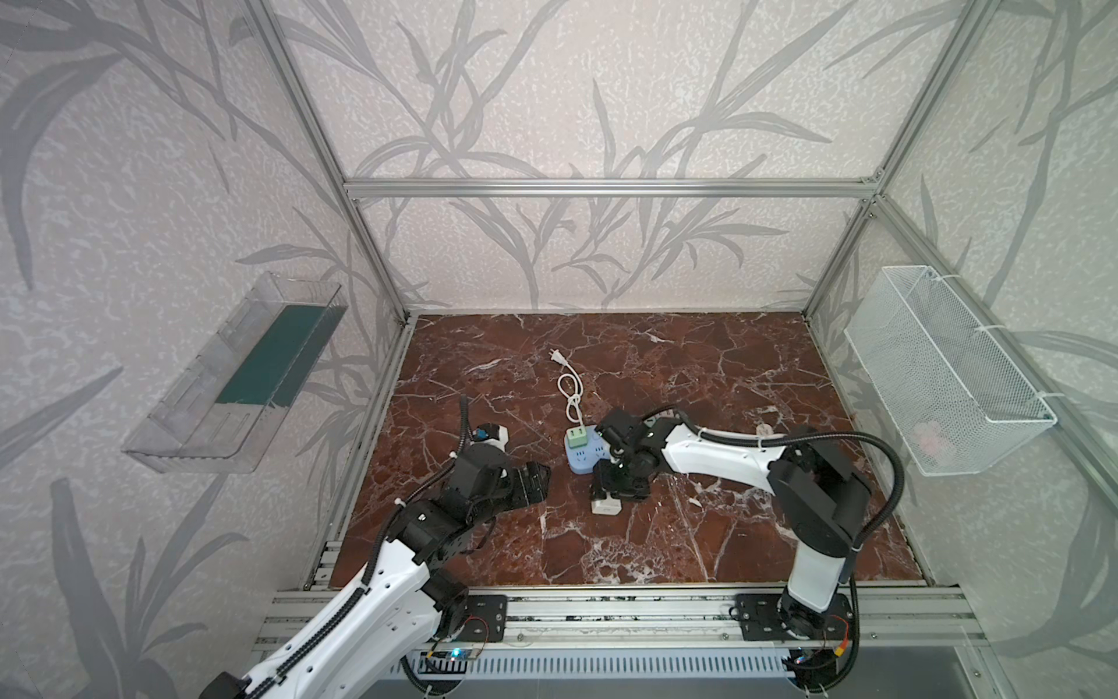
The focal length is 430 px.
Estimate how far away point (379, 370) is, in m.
1.174
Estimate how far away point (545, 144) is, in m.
0.918
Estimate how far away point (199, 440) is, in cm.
62.0
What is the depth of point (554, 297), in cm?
125.0
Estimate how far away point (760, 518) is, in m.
0.873
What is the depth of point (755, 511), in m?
0.881
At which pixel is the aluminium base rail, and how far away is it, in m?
(535, 620), 0.767 m
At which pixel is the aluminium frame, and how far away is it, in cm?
(699, 618), 76.8 cm
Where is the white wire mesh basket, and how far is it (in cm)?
(972, 416), 61.5 cm
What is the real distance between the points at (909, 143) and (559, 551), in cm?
108.6
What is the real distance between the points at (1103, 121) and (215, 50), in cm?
127.8
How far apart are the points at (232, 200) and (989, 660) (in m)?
1.469
